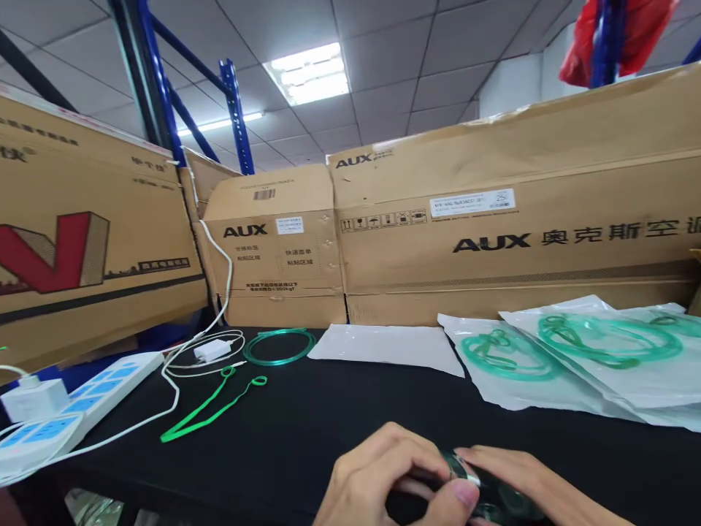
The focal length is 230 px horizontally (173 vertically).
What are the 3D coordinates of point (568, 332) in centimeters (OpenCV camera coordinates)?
(36.0, 15.4, 42.6)

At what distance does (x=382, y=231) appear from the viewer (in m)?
0.51

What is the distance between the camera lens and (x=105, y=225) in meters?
0.38

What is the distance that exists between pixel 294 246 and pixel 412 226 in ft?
0.89

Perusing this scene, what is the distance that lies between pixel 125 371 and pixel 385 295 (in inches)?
20.95

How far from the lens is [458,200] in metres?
0.48

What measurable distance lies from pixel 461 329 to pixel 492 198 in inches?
13.55

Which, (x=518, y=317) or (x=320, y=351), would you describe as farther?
(x=518, y=317)

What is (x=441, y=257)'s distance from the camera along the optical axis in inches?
19.53

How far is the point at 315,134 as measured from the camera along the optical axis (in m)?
2.44

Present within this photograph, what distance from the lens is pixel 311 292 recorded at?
562 mm

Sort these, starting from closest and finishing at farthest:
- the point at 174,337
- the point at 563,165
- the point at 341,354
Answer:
the point at 341,354 < the point at 563,165 < the point at 174,337

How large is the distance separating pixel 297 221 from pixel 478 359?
0.49 metres

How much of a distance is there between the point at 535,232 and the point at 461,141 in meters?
0.27

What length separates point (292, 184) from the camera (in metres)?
0.56

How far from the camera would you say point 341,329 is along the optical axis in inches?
21.55

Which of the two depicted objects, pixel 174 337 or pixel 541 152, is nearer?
pixel 541 152

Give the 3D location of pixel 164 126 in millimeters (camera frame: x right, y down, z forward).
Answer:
(-444, -431, 508)

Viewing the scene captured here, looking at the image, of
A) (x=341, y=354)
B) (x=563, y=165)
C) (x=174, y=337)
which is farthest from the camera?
(x=174, y=337)

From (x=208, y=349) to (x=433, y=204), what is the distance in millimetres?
603

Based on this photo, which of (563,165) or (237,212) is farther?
(237,212)

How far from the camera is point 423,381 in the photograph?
0.36m

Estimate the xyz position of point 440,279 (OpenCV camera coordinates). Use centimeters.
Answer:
(18.8, 4.7, 51.0)
